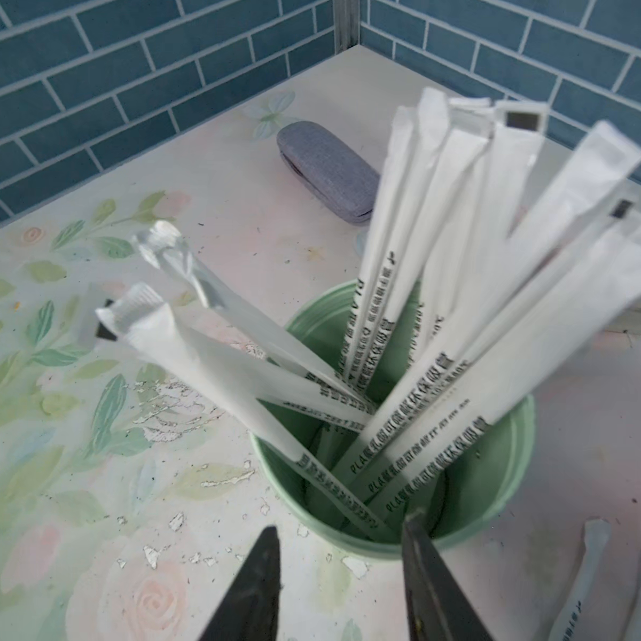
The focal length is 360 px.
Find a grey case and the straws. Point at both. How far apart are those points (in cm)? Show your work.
Grey case: at (327, 166), depth ≈ 39.3 cm
Straws: at (452, 250), depth ≈ 13.9 cm
Offset in the image plane ≈ 14.9 cm
Depth offset = 39.3 - 13.9 = 25.4 cm
Total distance = √(offset in the image plane² + depth offset²) = √(14.9² + 25.4²) = 29.4 cm
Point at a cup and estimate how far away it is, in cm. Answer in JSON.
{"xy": [516, 444], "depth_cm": 13.5}
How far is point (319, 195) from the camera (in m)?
0.400
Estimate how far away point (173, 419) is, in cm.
29.8
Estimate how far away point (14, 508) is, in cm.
27.1
